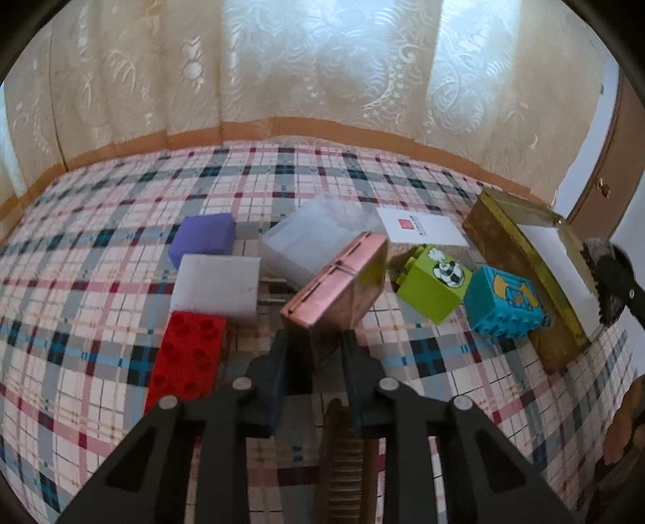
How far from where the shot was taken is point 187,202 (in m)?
0.20

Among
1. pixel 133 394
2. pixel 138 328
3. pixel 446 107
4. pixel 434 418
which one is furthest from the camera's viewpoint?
pixel 446 107

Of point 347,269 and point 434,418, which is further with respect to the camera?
point 347,269

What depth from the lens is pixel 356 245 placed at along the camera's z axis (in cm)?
12.3

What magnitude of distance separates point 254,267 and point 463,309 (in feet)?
0.50

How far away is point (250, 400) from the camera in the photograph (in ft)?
0.23

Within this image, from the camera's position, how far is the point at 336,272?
0.11 m

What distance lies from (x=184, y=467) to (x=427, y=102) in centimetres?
42.8

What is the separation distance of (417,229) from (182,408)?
0.601 ft

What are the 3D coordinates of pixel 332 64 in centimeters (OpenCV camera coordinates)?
(2.2, -27.7, 23.4)

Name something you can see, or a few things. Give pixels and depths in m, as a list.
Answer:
- green cube (433,282): 0.137 m
- white block (217,284): 0.123 m
- flat copper-pink box (338,286): 0.106 m
- white card box (419,229): 0.175 m
- red brick (187,355): 0.097 m
- purple block (203,236): 0.144 m

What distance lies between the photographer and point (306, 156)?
0.941 ft

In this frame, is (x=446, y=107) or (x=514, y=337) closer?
(x=514, y=337)

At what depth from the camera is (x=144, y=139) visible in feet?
0.83

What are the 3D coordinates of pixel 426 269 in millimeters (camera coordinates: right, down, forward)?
(68, -4, 140)

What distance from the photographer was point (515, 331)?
5.57 inches

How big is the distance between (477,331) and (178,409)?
18.7cm

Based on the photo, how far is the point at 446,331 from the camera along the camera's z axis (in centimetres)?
14.9
